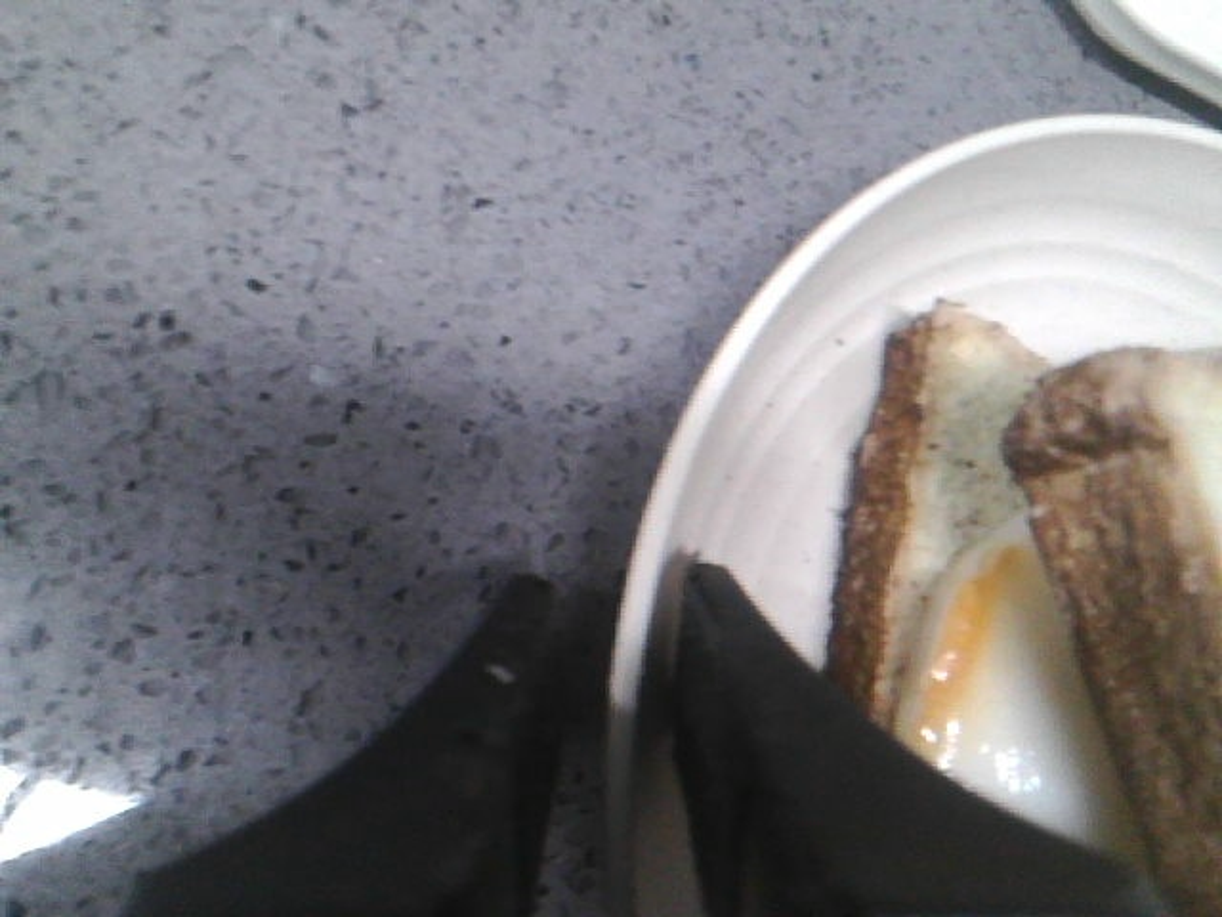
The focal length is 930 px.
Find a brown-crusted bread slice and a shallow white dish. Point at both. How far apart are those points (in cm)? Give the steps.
Brown-crusted bread slice: pixel (930, 478), depth ≈ 12.9 cm
Shallow white dish: pixel (1072, 228), depth ≈ 16.0 cm
Offset across the image ≈ 5.3 cm
Depth offset = 16.0 − 12.9 = 3.1 cm
Straight-line distance = √(offset across the image² + depth offset²) = √(5.3² + 3.1²) = 6.1 cm
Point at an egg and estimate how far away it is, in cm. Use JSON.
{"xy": [995, 702], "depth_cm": 11.7}
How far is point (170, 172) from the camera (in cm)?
12.5
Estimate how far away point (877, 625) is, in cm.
12.6
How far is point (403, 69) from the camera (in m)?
0.140
